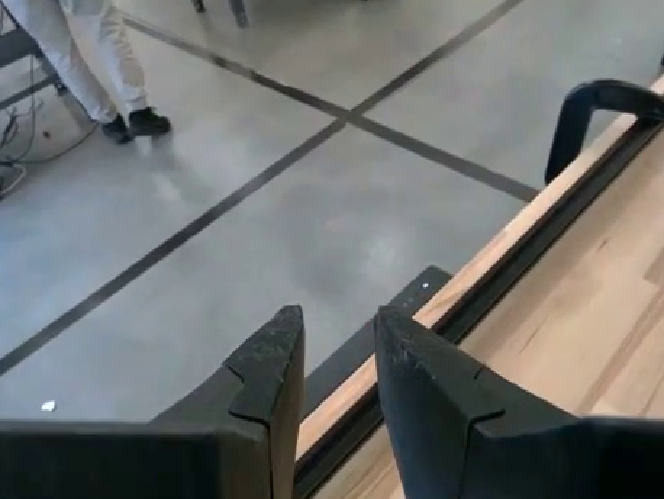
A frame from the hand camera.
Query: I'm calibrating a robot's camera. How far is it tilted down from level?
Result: about 48°
